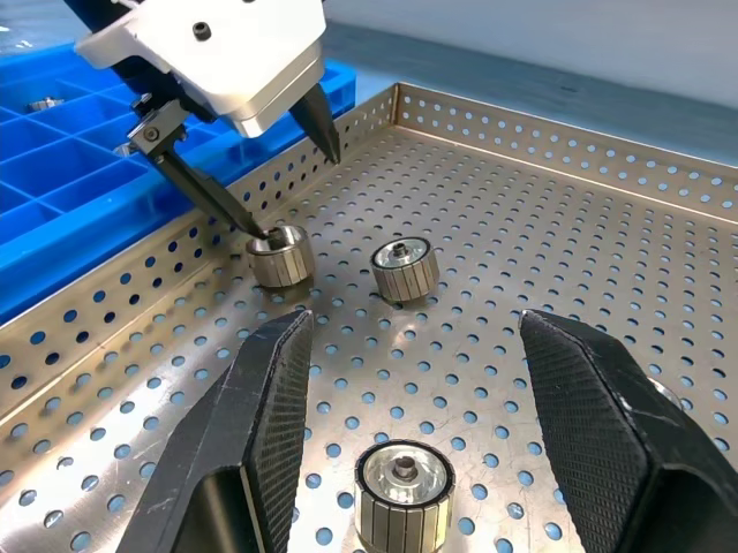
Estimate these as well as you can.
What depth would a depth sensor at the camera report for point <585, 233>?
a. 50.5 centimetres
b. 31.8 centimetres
b
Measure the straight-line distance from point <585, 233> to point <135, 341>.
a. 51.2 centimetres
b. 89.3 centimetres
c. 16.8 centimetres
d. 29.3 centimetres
d
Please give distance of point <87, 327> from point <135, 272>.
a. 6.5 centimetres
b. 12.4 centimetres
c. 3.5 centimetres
c
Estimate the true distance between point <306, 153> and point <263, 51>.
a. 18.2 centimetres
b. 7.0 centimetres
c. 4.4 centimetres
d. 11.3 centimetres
a
